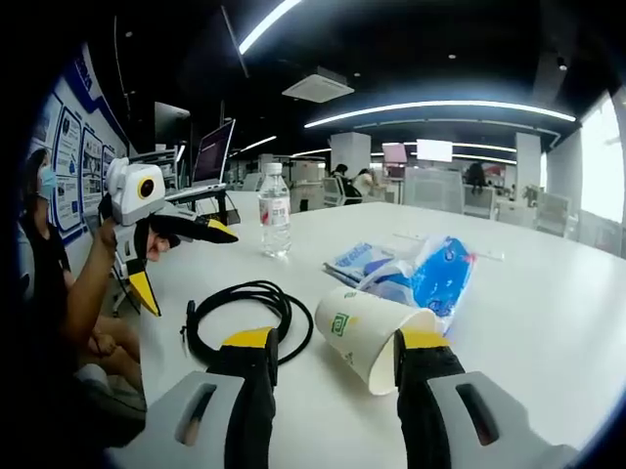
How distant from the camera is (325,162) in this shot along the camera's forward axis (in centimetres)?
506.3

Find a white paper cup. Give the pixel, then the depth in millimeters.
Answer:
(364, 330), 114 millimeters

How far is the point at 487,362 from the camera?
5.03 inches

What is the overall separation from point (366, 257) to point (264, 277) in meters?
0.173

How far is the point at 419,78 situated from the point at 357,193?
7.904 feet

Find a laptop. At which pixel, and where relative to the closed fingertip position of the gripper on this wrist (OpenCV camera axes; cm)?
(211, 156), offset (-49.2, -37.7, 54.9)

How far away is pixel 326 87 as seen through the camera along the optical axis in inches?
112.36

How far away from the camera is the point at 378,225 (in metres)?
0.642

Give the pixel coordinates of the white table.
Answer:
[548, 322]

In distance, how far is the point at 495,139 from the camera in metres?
3.540

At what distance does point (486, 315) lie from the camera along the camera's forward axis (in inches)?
7.63

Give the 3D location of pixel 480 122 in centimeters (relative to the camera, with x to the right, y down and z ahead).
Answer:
(348.5, -272.4, 341.5)

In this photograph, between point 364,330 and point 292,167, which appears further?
point 292,167

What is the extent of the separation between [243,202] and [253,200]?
4.65 inches

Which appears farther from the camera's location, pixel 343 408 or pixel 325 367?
pixel 325 367

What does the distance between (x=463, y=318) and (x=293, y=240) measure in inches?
15.43

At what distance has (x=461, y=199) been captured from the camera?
135.0cm

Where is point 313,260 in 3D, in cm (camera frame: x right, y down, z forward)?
(-3.6, 4.2, 37.9)

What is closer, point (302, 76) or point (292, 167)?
point (302, 76)

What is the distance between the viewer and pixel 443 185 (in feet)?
4.602

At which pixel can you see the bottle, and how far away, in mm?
[275, 224], 364 mm
